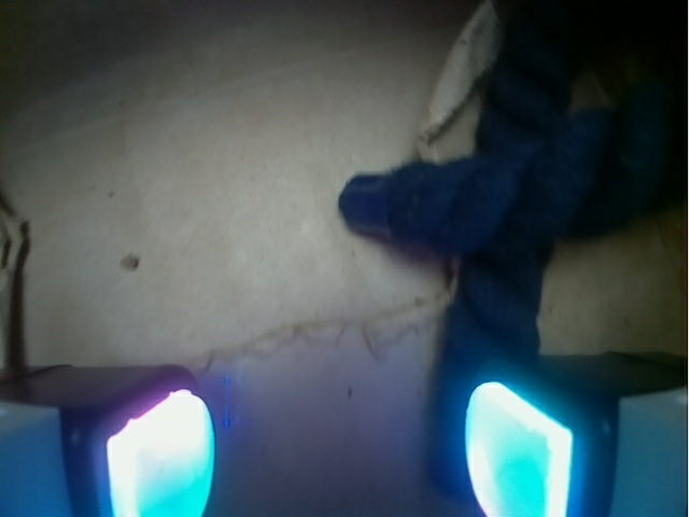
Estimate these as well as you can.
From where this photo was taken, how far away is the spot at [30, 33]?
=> 9.9cm
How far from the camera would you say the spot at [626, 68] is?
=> 9.1cm
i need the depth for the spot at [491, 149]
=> 8.7cm
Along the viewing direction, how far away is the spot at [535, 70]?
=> 8.4cm
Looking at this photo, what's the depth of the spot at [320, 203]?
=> 9.4cm
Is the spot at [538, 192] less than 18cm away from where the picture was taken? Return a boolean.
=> True
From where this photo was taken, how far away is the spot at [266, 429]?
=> 8.3cm
